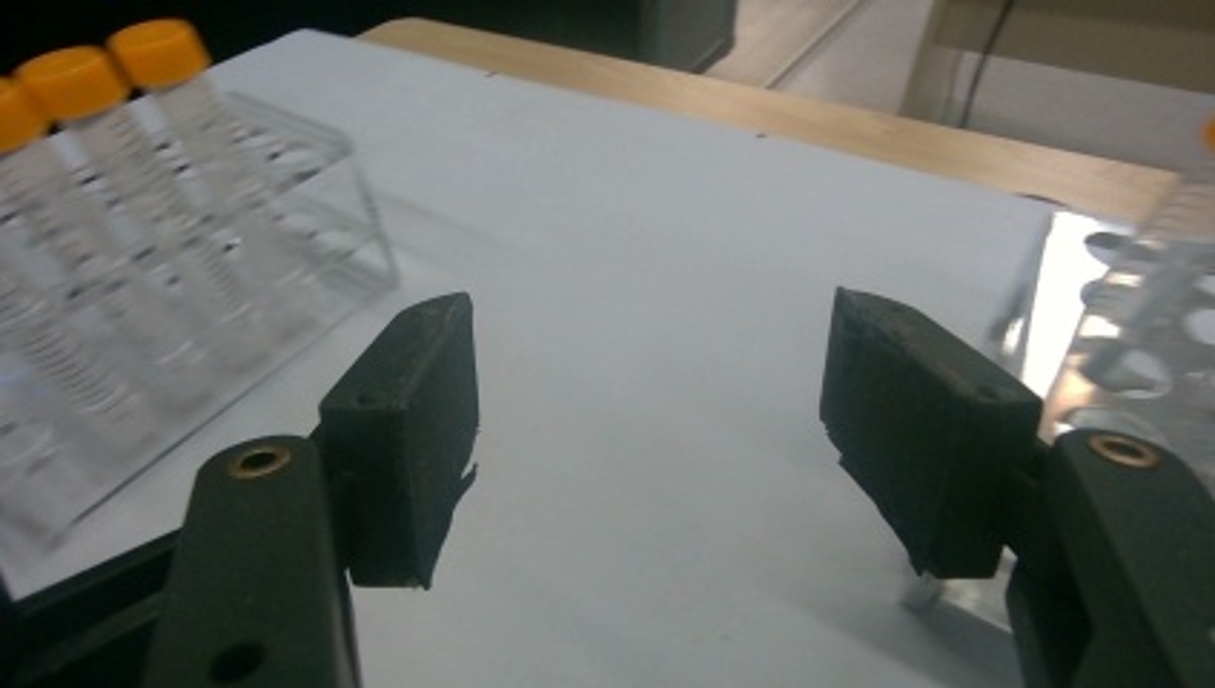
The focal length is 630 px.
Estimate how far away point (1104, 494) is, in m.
0.06
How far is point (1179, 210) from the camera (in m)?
0.13
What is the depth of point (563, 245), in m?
0.30
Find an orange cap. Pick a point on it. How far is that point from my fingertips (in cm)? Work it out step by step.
Where the fingertips would meet: pixel (656, 380), depth ≈ 11.2 cm
Orange cap: pixel (159, 50), depth ≈ 17.5 cm
Forward = object depth - fingertip depth = 17.5 - 11.2 = 6.3 cm
Right of the fingertips ≈ -13.5 cm
Down from the fingertips ≈ -9.0 cm
Straight-line distance = sqrt(forward^2 + right^2 + down^2) = sqrt(6.3^2 + (-13.5)^2 + (-9.0)^2) = 17.4 cm
